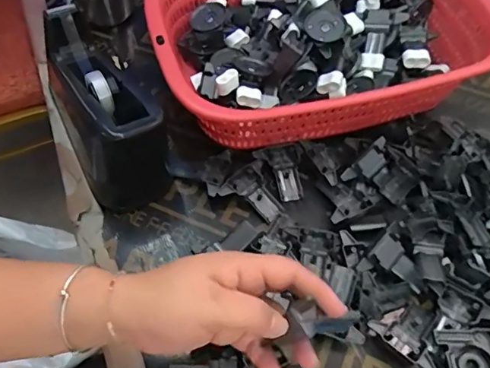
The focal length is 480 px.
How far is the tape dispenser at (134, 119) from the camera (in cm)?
49.3
